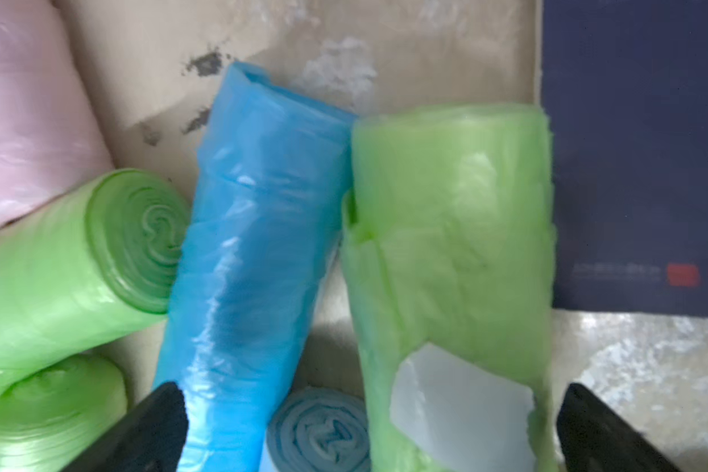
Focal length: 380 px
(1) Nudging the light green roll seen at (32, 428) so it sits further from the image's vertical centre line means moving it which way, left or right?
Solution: left
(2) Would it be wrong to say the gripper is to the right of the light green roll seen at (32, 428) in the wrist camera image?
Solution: no
